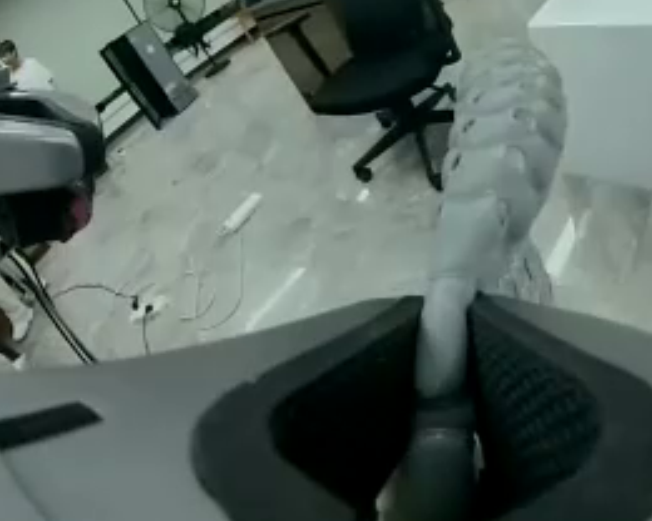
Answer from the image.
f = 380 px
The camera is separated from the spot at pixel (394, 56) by 1.24 m.
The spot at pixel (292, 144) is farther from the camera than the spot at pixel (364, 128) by 0.31 m.
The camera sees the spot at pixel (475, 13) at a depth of 2.14 m.
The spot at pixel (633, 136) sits 0.76 m from the camera.
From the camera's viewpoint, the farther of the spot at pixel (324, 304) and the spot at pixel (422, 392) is the spot at pixel (324, 304).
